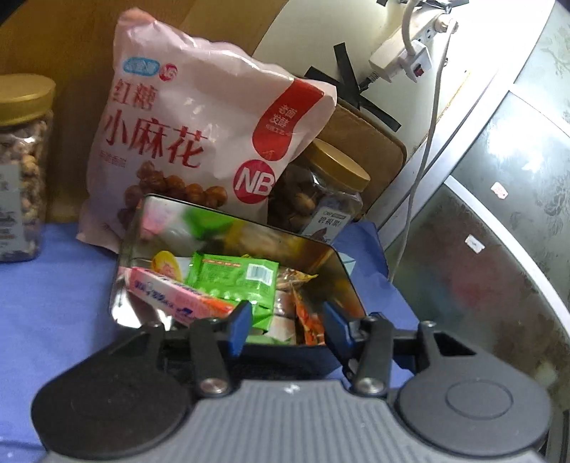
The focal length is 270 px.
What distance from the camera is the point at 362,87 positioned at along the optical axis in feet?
1.031

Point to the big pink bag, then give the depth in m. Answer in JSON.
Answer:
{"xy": [199, 131], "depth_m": 0.197}

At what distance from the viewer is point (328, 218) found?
0.308 meters

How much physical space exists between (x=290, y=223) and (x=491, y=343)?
0.444m

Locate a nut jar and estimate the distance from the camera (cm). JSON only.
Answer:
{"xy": [321, 199], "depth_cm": 29.0}

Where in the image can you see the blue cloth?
(52, 285)

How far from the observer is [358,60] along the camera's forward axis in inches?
11.11

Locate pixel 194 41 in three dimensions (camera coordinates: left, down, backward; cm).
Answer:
(8.4, -17.6, -16.8)

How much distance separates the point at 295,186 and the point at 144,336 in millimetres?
243

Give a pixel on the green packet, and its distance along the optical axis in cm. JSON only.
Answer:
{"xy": [235, 281], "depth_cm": 20.2}

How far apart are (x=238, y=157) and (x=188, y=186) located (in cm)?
5.2

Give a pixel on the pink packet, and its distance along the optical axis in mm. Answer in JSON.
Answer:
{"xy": [166, 296], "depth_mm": 164}

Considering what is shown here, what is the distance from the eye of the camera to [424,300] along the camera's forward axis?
1.597 feet

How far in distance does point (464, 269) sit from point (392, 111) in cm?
31.9

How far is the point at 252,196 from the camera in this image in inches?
9.65

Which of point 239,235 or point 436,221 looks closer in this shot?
point 239,235

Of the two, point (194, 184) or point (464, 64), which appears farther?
point (464, 64)

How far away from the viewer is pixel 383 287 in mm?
436

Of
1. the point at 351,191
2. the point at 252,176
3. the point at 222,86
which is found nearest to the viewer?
the point at 222,86

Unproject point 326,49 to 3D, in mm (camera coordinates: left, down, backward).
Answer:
(-42, -237, -258)

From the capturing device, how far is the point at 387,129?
0.396 metres

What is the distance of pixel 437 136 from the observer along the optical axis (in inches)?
17.80
